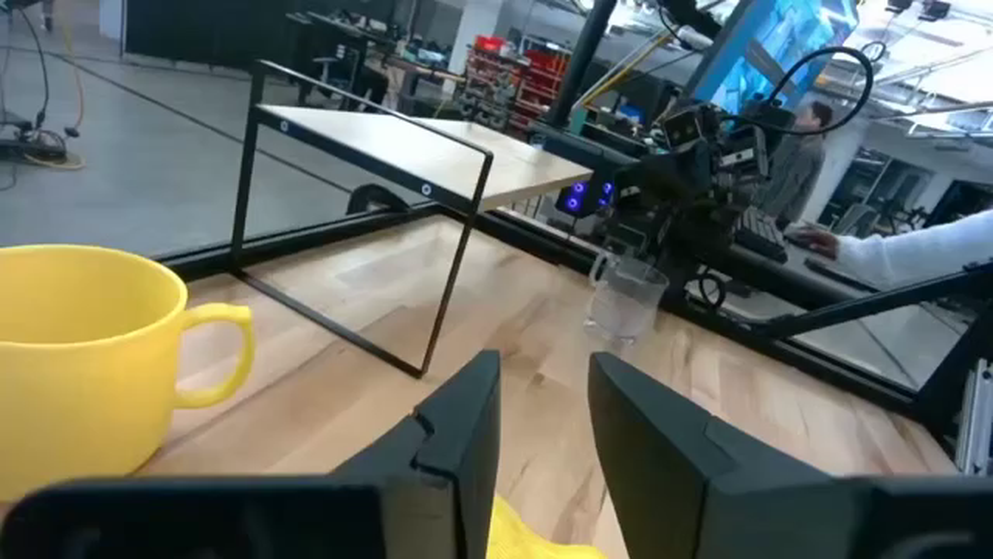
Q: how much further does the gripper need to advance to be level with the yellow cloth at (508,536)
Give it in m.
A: 0.124 m
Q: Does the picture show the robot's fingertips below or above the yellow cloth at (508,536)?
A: Above
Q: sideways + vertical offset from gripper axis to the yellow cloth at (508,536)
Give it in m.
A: Left: 0.006 m / down: 0.178 m
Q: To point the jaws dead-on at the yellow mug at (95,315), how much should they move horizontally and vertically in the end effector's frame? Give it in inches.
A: Left: 8.7 in / down: 1.9 in
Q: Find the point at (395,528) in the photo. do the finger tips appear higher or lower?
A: Higher
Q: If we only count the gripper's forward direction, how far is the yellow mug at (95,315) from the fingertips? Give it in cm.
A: 13.8 cm
